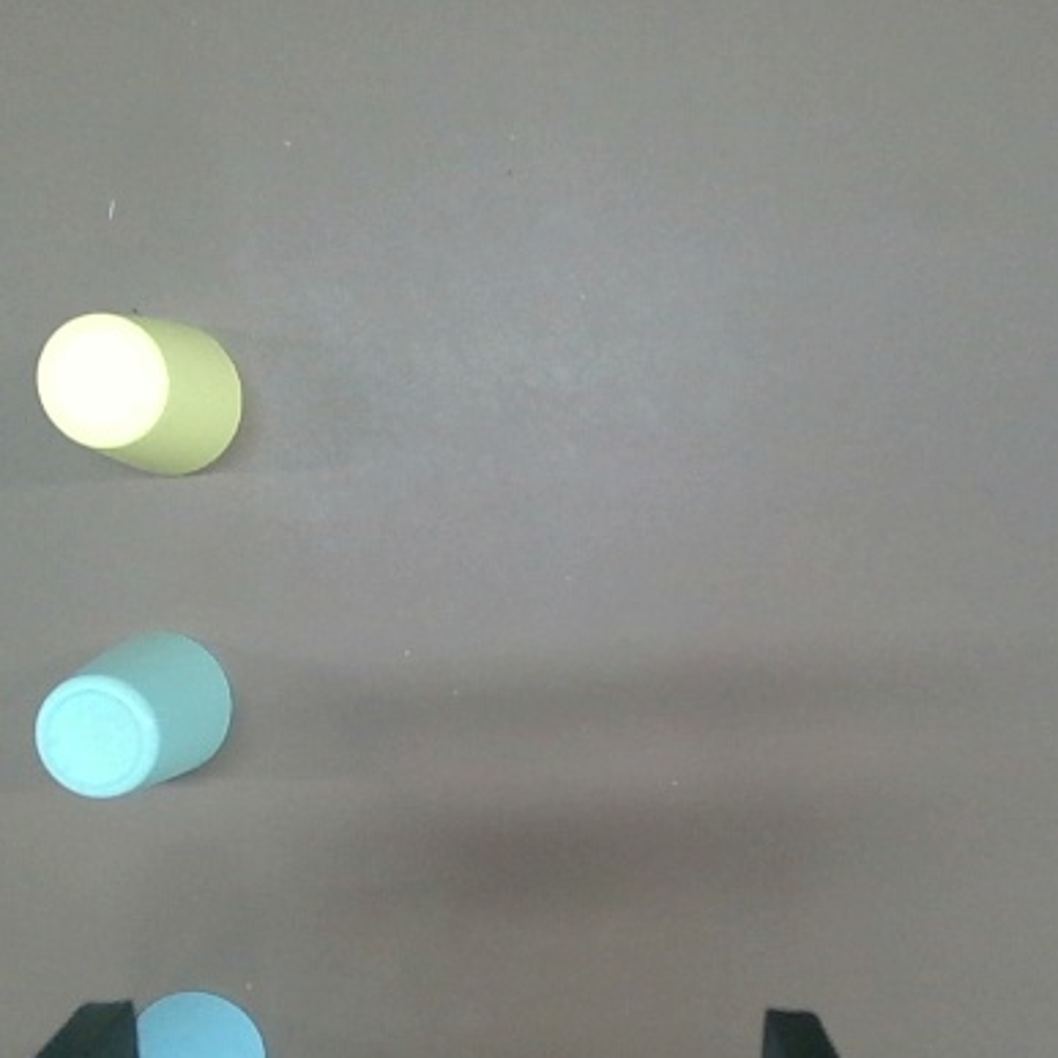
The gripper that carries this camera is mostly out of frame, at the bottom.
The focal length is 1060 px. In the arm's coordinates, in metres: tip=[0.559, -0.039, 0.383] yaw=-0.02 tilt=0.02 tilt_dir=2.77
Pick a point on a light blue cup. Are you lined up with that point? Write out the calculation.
Light blue cup: at (146, 714)
Where the gripper would land: (519, 683)
Gap right in the image ≈ -0.163 m
Gap up in the image ≈ 0.000 m
Image right, in the arm's axes = (cos(yaw), sin(yaw)) = (cos(-0.02), sin(-0.02)) = (1.000, -0.020)
Image up, in the arm's axes = (-sin(yaw), cos(yaw)) = (0.020, 1.000)
Move = gap right × image right + gap up × image up = -0.163 × (1.000, -0.020) + 0.000 × (0.020, 1.000) = (-0.163, 0.003) m
Goal = tip + move = (0.559, -0.039) + (-0.163, 0.003) = (0.396, -0.036) m
Length of the move = √((-0.163)² + 0.003²) = 0.163 m
Lined up (within 0.02 m)? 0.163 ≥ 0.02, so no
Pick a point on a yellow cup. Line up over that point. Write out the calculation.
Yellow cup: at (138, 386)
Where the gripper would land: (519, 683)
Gap right in the image ≈ -0.158 m
Gap up in the image ≈ 0.142 m
Image right, in the arm's axes = (cos(yaw), sin(yaw)) = (cos(-0.02), sin(-0.02)) = (1.000, -0.020)
Image up, in the arm's axes = (-sin(yaw), cos(yaw)) = (0.020, 1.000)
Move = gap right × image right + gap up × image up = -0.158 × (1.000, -0.020) + 0.142 × (0.020, 1.000) = (-0.155, 0.145) m
Goal = tip + move = (0.559, -0.039) + (-0.155, 0.145) = (0.404, 0.106) m
Length of the move = √((-0.155)² + 0.145²) = 0.212 m
Lined up before the move (within 0.02 m)? 0.212 ≥ 0.02, so no
